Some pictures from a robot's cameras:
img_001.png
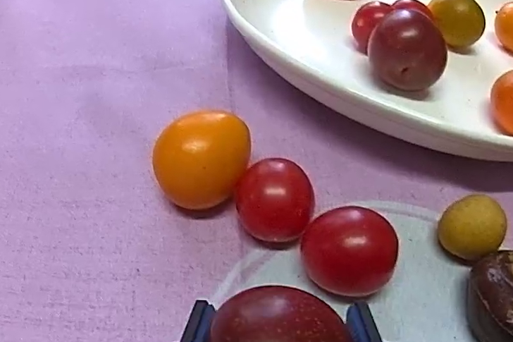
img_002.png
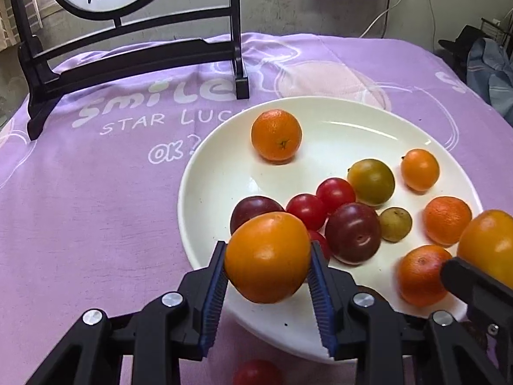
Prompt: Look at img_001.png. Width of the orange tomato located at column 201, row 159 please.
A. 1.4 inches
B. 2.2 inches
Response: A

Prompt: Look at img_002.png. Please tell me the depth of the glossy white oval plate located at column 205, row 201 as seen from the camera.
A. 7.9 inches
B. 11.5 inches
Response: A

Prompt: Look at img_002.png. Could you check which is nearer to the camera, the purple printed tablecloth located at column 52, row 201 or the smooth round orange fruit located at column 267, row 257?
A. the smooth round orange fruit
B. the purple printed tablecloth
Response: A

